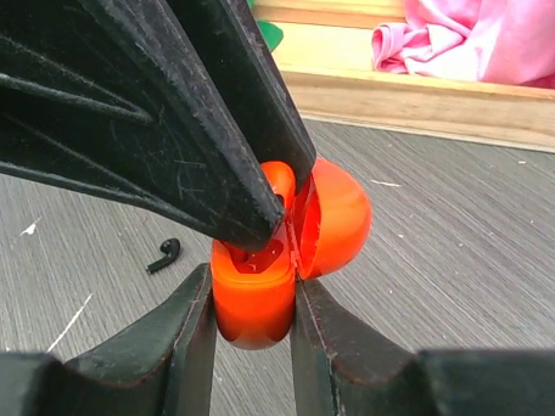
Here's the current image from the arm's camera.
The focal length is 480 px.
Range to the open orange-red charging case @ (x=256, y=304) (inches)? About 4.3in.
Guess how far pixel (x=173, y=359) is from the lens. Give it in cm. The depth is 7.9cm.
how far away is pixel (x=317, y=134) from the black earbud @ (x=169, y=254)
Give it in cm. Around 19.4cm.
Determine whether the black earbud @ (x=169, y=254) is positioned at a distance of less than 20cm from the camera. No
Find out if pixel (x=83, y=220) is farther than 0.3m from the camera Yes
